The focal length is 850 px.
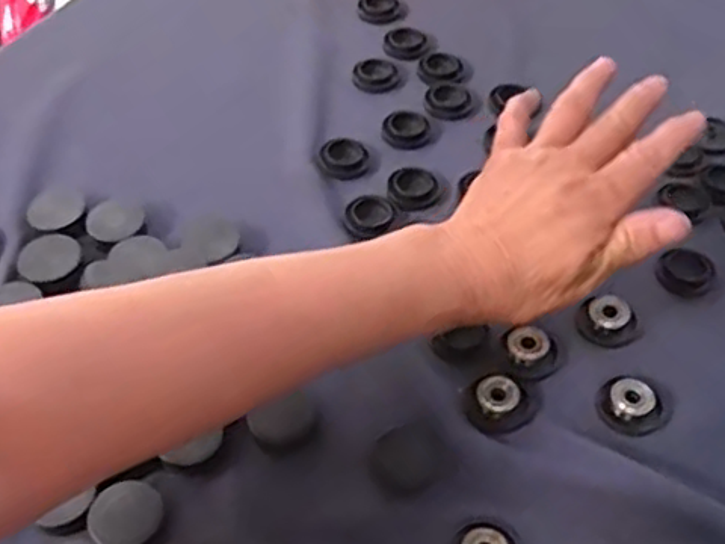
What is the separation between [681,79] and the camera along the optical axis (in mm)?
627

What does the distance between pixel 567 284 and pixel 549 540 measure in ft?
0.389

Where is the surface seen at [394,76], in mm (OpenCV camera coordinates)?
(23, -139, 605)

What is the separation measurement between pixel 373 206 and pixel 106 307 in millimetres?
234

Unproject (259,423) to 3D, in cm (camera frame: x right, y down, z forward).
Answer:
(-5.2, 7.6, 42.7)

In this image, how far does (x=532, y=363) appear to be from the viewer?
0.458 metres

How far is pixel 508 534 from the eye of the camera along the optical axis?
39.5cm

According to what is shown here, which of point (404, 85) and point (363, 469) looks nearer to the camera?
point (363, 469)

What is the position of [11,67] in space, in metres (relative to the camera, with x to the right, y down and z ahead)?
(-0.249, -0.145, 0.607)

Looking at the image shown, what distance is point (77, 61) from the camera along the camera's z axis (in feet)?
1.991

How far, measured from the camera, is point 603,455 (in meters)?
0.425

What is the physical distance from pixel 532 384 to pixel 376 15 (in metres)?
0.337

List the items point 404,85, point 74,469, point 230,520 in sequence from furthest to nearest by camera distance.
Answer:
point 404,85 > point 230,520 > point 74,469

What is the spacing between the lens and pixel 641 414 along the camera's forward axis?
435 millimetres

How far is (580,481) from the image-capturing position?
0.415 metres

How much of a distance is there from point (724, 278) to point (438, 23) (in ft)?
0.982

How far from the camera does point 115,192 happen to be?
0.539 metres

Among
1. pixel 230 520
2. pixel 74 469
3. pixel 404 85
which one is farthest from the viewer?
pixel 404 85

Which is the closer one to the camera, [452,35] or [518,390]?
[518,390]

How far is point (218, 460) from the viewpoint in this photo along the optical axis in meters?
0.420

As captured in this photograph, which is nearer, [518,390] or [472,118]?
[518,390]

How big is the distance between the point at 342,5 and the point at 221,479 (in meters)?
0.409

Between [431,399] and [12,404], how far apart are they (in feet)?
0.707
